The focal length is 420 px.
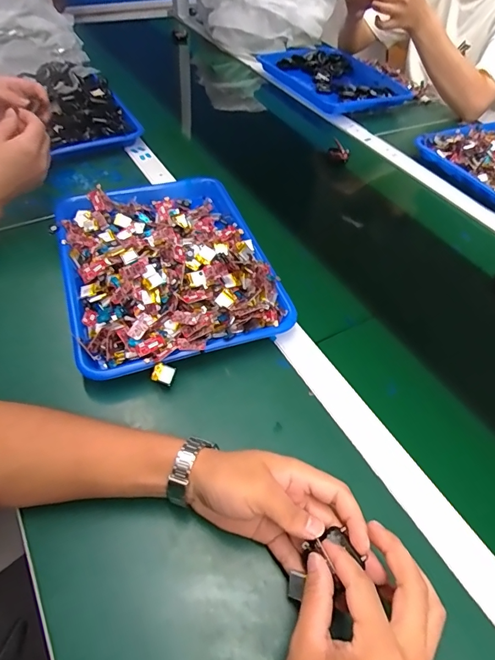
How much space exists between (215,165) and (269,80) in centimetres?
60.2

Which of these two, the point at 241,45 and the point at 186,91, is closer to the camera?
the point at 241,45

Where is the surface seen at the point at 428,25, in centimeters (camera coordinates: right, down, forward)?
(34.8, -58.6, 80.8)

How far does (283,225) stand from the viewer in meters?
1.701

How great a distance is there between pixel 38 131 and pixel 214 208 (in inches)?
9.94

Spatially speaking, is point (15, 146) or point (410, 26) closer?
point (15, 146)

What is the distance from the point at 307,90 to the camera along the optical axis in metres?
1.015

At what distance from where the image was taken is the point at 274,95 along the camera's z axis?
107.4cm

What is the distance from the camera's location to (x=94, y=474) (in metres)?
0.337

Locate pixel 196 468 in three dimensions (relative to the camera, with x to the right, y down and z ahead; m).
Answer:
(-0.041, 0.111, 0.335)

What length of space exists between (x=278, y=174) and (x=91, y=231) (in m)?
1.117

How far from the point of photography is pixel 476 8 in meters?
0.925

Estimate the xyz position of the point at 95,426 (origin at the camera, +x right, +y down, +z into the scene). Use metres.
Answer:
(-0.129, 0.082, 0.358)

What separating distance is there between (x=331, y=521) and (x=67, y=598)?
0.212 metres

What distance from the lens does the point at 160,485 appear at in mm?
341

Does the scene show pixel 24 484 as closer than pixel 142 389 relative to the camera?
Yes

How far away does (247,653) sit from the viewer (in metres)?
0.308

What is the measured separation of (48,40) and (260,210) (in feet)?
3.324

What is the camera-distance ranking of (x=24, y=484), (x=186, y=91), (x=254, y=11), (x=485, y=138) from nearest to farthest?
(x=24, y=484) < (x=485, y=138) < (x=254, y=11) < (x=186, y=91)

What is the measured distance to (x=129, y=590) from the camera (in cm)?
32.9

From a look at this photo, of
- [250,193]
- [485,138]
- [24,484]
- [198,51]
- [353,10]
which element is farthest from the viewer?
[250,193]

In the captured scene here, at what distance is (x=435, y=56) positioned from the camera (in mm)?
847

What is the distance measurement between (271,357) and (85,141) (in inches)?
20.27
